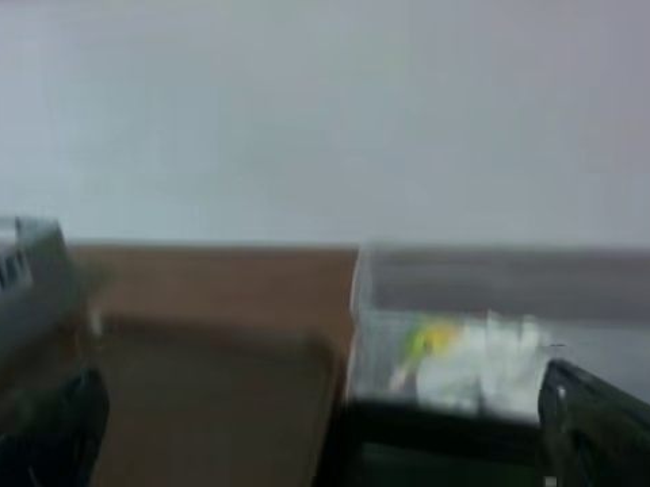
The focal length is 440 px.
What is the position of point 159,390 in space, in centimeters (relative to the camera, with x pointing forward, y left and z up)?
(37.8, 14.4, -12.8)

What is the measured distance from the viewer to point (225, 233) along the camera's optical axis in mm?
660

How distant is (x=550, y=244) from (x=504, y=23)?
29.6 cm

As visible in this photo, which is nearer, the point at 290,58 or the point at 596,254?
the point at 290,58

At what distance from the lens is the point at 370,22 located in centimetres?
53.1

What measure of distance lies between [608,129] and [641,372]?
0.316 m

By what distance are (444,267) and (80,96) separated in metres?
0.541

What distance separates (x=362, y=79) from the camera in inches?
21.94

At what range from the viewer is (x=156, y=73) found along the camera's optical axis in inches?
22.75

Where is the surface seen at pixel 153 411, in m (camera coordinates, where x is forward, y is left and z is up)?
(0.355, 0.140, -0.138)

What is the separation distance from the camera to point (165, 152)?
618mm

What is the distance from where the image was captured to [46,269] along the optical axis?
18.40 inches

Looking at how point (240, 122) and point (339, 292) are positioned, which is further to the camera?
point (240, 122)

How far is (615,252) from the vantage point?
61.0 centimetres

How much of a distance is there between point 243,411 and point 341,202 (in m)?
0.345

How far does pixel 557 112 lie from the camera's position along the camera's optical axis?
1.800 feet

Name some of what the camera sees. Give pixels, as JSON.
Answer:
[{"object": "clear tub", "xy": [535, 292]}]

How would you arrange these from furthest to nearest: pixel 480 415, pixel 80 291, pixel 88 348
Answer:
pixel 80 291 > pixel 88 348 > pixel 480 415
